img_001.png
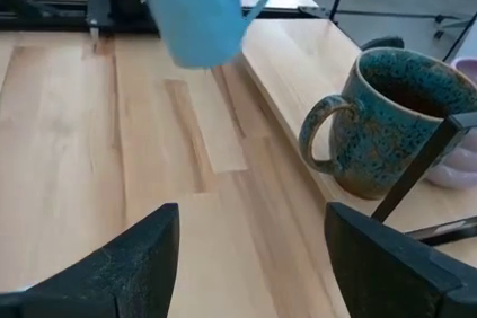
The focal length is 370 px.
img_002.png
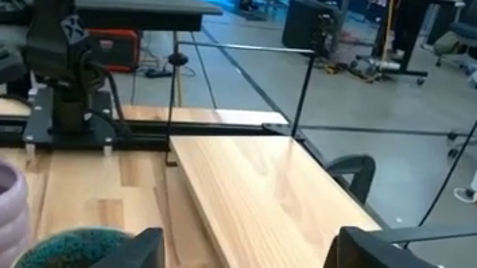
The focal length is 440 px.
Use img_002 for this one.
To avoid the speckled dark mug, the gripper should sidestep right.
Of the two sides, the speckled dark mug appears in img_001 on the right.
